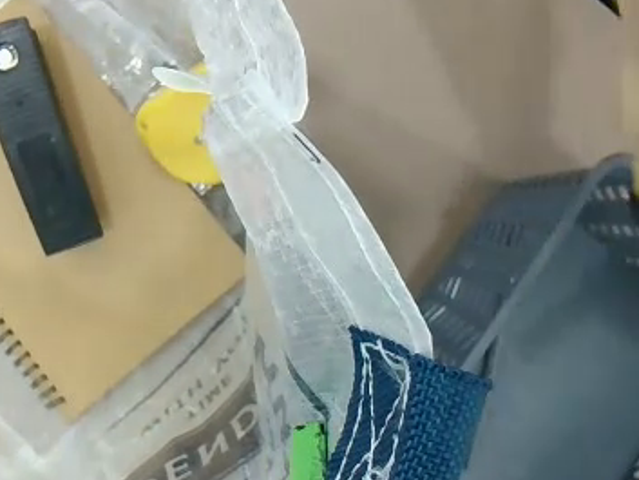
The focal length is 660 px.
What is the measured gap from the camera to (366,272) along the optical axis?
12.3 centimetres

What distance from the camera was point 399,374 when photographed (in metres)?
0.107

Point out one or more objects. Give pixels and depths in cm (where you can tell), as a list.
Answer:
- desk (428, 35)
- flat black bar (33, 134): 23.0 cm

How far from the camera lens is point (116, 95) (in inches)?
9.86

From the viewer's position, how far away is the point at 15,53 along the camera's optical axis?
0.754 ft

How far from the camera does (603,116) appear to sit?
0.302 metres

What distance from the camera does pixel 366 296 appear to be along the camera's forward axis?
0.123 meters

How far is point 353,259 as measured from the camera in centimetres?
12.5

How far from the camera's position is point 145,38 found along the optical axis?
0.254 m

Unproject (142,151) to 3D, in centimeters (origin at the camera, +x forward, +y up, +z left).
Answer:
(25.1, 3.6, 6.9)

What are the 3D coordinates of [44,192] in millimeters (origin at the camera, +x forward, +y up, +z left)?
(233, 20, 102)
